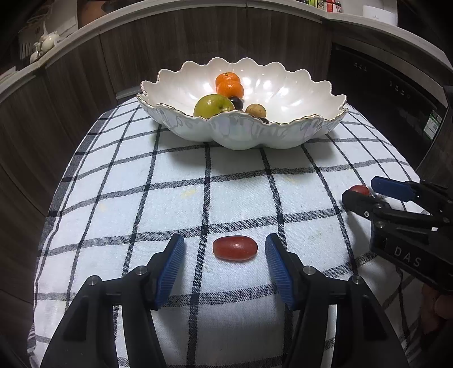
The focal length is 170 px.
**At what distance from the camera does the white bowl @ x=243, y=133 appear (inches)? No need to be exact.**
That's 5 in.

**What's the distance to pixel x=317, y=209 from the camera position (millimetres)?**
Roughly 139 mm from the viewpoint.

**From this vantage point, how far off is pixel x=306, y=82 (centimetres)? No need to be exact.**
Depth: 23 cm.

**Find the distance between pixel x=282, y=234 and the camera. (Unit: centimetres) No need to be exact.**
About 13 cm.

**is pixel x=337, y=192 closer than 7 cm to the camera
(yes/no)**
no

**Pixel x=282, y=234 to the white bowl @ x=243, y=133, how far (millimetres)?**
My estimate is 83 mm.

